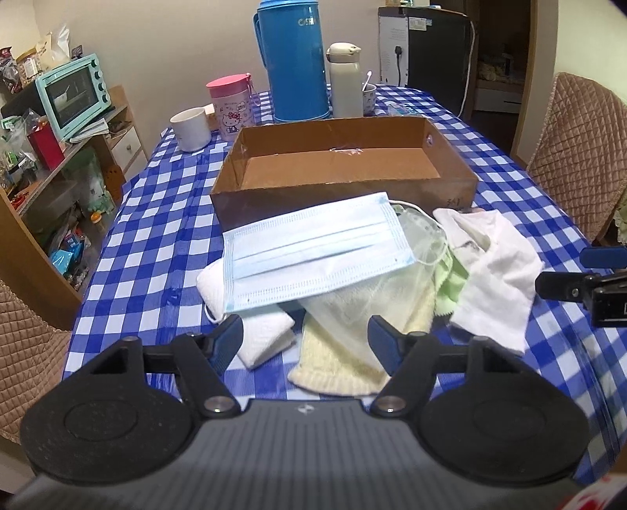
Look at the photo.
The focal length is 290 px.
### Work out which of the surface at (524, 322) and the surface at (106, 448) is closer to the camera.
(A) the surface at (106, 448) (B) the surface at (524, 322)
(A)

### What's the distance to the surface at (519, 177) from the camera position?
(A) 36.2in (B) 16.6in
(B)

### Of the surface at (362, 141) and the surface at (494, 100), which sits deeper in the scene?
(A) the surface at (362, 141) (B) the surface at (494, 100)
(B)

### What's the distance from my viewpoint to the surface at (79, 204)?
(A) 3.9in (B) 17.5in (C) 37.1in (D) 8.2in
(C)

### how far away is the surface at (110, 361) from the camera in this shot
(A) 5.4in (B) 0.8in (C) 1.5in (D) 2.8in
(D)

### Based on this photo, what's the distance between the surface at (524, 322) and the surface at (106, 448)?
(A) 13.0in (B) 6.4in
(A)

